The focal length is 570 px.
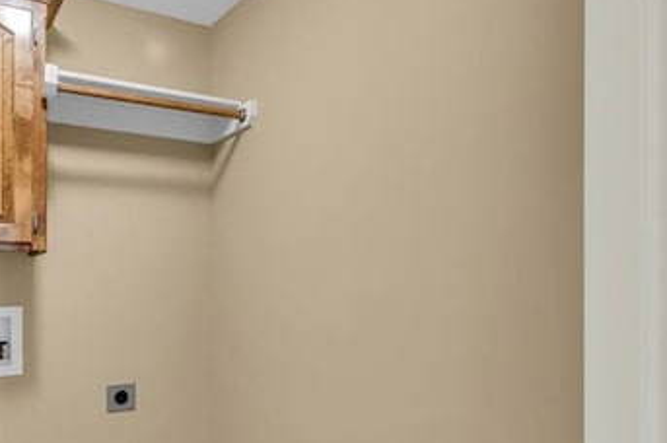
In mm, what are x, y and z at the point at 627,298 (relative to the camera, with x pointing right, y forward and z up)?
(355, 756, -100)

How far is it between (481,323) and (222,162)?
147cm

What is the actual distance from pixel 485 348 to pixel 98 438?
166cm

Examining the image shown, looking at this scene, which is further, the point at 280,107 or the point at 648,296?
the point at 280,107

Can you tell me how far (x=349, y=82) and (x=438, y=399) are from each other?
3.23ft

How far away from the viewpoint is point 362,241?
1.75m

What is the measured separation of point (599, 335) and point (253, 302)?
5.23 feet

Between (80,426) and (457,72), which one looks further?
(80,426)

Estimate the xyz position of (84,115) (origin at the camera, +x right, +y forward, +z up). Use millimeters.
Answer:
(-1005, 2234, 424)

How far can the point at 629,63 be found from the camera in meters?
0.79

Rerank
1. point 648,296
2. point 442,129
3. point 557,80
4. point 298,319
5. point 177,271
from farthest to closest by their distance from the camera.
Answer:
point 177,271 → point 298,319 → point 442,129 → point 557,80 → point 648,296

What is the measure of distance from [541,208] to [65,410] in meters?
1.88

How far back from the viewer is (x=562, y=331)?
124 cm

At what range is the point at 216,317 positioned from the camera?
2.47 meters

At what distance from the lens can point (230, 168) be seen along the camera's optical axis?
2.44m

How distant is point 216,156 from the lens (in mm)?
2542

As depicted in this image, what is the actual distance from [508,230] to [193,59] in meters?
1.77

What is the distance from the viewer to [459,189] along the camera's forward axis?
1488mm

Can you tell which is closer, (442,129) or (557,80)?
(557,80)

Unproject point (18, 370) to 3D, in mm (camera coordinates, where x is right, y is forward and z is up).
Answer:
(-1224, 2009, -573)

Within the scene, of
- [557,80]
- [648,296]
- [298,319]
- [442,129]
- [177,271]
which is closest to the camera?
[648,296]

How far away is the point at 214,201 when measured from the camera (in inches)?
100

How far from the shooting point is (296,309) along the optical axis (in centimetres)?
200
